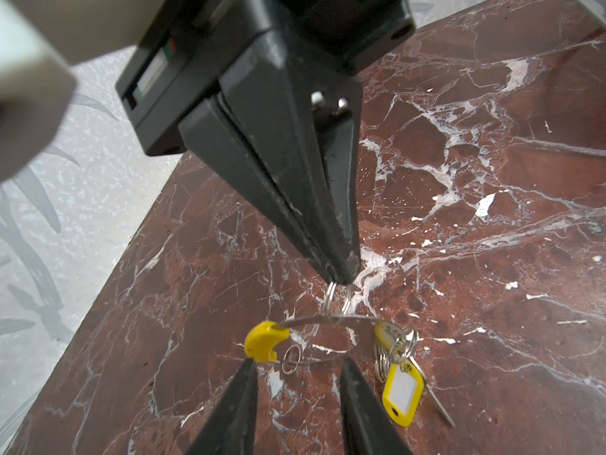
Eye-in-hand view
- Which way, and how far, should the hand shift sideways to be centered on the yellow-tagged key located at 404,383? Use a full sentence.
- The sideways correction needed to align the end effector with the yellow-tagged key located at 404,383 is 7.6 cm right.
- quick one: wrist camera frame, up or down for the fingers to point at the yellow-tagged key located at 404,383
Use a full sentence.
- Judging by the wrist camera, the tool tip reaches alignment with the yellow-tagged key located at 404,383 by moving down.
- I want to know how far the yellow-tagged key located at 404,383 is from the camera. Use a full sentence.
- The z-distance from the camera to the yellow-tagged key located at 404,383 is 17.9 cm.
